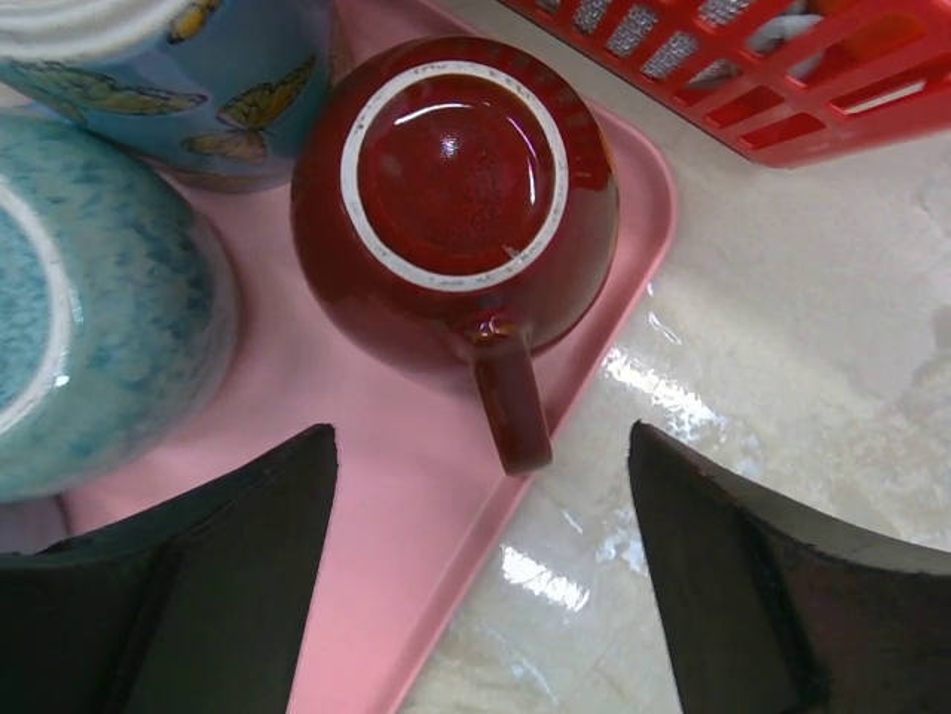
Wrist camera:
- If a robot misplaced the handle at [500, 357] onto the rounded teal glazed mug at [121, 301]'s location, which direction in the image fixes it, right or left?
= right
- If the handle drifted to the right in the image, would it gain clearance from the rounded teal glazed mug?
= yes
